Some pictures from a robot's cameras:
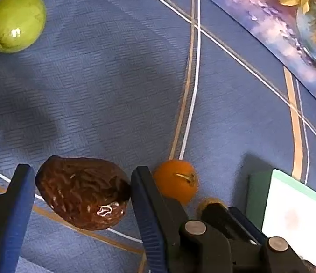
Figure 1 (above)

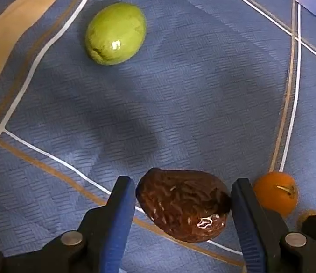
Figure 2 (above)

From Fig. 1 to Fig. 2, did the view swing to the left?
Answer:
Yes.
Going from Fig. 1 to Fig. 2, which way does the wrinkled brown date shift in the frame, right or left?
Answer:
Right.
